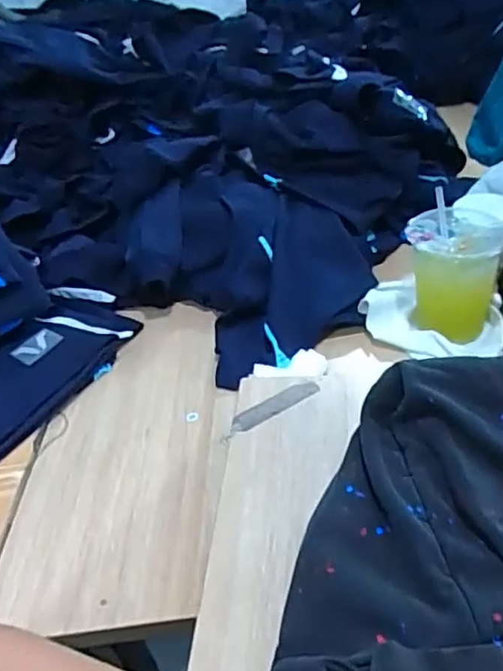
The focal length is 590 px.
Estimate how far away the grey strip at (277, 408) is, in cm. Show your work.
Endpoints: (230, 429), (317, 382)
Real size ≈ 10.2 cm
Size in pixels = sqrt((317 - 230)^2 + (429 - 382)^2) = 99 px
Distance from the camera = focal length * real size / size in pixels = 590 * 10.2 / 99 = 60.8 cm
